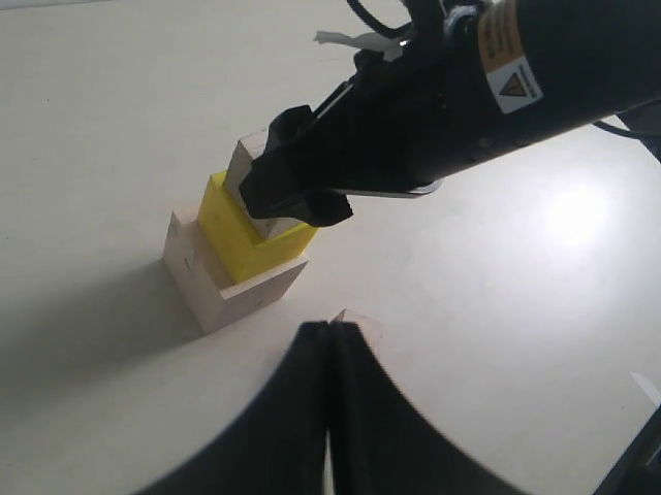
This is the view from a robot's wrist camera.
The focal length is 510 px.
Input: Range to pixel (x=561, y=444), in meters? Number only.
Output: 0.492
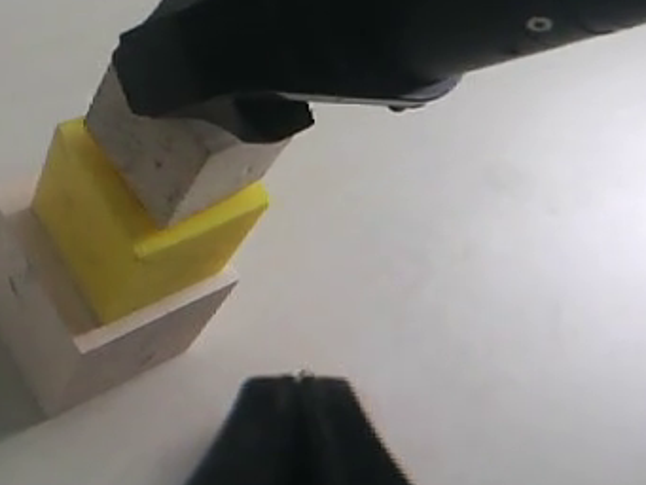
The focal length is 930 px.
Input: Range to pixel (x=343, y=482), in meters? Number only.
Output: 0.090
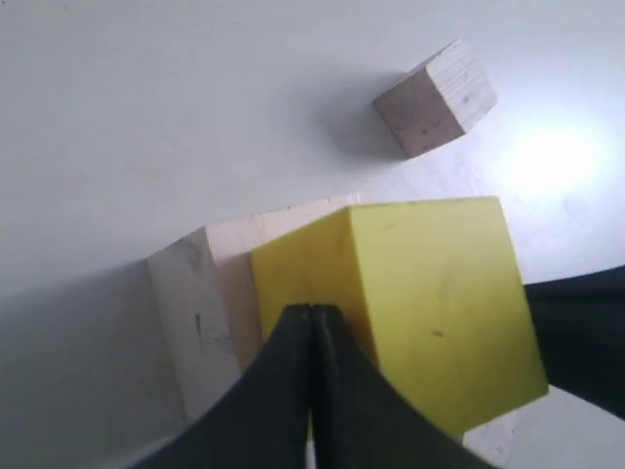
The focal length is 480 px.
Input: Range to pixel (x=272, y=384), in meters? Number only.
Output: 0.080
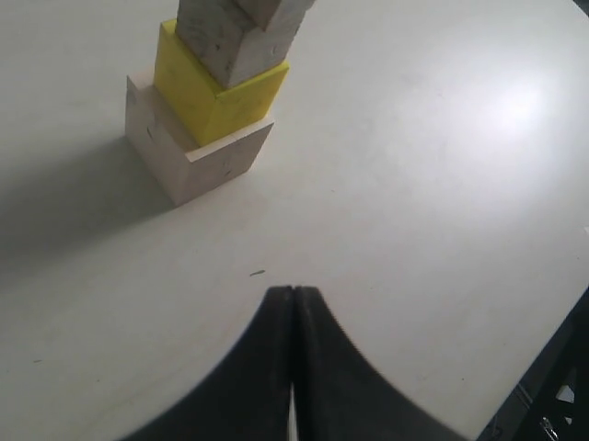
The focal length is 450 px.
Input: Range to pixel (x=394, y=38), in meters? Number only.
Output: 0.571
